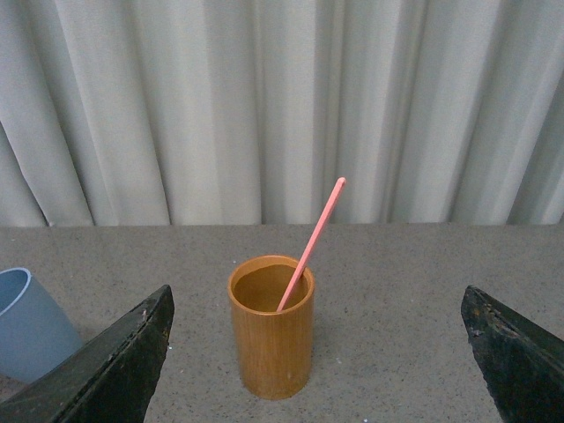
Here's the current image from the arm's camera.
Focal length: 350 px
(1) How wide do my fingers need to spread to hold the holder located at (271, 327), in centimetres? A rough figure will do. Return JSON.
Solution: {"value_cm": 7}
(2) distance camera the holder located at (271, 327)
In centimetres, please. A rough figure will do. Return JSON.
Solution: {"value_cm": 31}
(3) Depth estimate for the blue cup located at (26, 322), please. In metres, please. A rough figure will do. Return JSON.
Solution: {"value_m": 0.32}
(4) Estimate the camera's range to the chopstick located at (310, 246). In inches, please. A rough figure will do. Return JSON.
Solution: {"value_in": 13}
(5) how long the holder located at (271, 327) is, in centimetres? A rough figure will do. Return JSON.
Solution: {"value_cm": 15}
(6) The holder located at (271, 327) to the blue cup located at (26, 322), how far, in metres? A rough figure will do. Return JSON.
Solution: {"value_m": 0.23}
